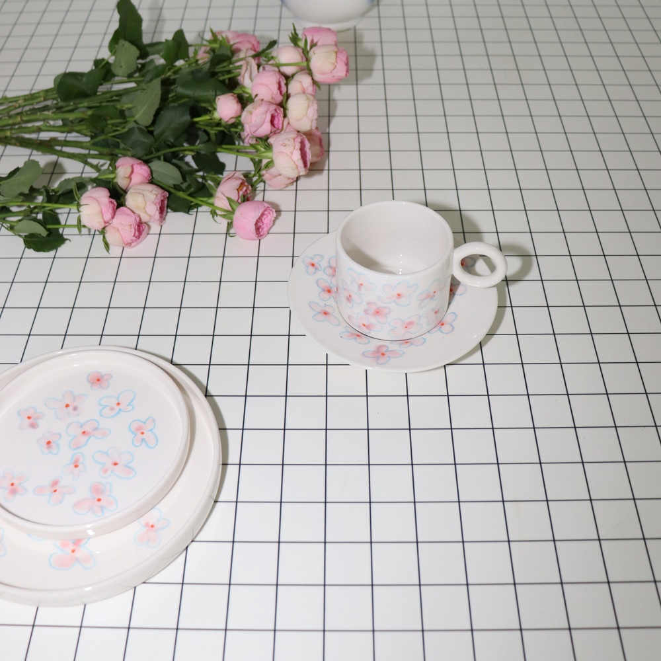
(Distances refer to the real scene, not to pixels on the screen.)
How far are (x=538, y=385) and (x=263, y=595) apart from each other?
353 mm

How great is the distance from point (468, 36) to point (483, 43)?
35mm

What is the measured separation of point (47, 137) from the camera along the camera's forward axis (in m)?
1.00

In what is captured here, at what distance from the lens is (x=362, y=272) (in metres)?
0.63

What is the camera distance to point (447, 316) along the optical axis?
2.27 feet

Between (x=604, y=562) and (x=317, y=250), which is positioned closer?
(x=604, y=562)

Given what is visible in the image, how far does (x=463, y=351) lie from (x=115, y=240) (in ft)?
1.45

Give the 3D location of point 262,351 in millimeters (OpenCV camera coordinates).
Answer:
(-75, 23, 741)

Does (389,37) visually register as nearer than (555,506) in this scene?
No

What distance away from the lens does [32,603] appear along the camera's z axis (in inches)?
21.6

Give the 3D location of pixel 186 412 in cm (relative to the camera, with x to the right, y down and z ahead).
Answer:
(-13, 8, 62)

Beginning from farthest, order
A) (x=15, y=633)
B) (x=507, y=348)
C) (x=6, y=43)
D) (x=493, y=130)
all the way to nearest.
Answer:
(x=6, y=43)
(x=493, y=130)
(x=507, y=348)
(x=15, y=633)

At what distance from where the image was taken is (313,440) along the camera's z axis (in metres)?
0.67

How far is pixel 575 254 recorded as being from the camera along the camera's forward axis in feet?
2.74

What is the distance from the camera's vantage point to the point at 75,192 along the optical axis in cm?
77

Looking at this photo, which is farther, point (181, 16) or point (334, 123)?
point (181, 16)

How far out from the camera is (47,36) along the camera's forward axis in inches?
47.3

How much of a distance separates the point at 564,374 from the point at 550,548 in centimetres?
20

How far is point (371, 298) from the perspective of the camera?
0.65 m

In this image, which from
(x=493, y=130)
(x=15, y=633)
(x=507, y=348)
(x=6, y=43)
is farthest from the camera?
(x=6, y=43)

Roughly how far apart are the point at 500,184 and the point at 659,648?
59 cm

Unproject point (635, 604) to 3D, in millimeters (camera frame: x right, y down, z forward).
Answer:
(262, 235, 573)

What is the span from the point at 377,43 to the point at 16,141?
611mm
